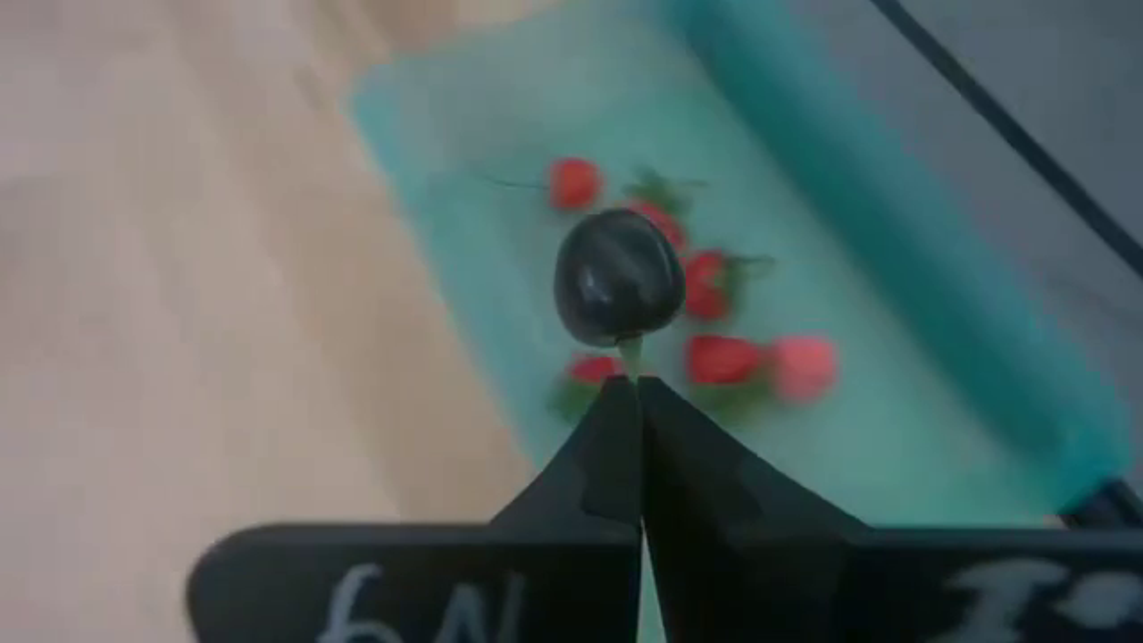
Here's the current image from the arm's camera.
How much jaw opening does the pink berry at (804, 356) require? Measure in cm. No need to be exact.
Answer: 3 centimeters
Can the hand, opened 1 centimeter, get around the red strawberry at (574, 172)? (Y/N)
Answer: N
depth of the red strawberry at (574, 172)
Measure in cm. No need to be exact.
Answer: 28 centimeters
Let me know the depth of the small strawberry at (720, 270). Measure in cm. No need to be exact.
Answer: 28 centimeters
